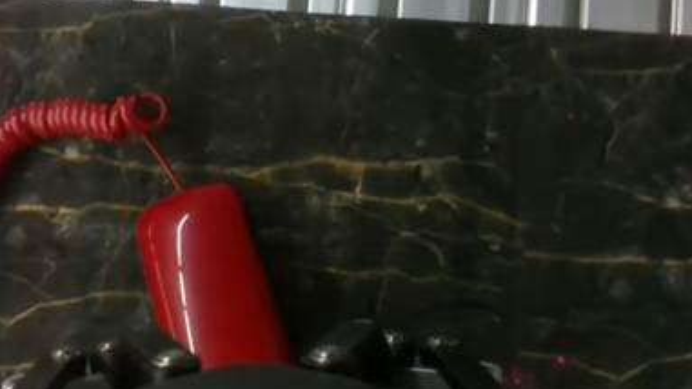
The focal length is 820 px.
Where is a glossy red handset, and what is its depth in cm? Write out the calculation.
Location: (213, 304)
Opposite edges: (153, 305), (260, 268)
Size in pixels = √((260 − 153)² + (305 − 268)²) = 113 px
Physical size ≈ 4.5 cm
Distance from the camera = focal length × physical size / size in pixels = 820 × 4.5 / 113 = 32.7 cm
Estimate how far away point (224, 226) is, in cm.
32.2
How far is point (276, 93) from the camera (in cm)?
35.8
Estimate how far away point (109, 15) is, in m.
0.37
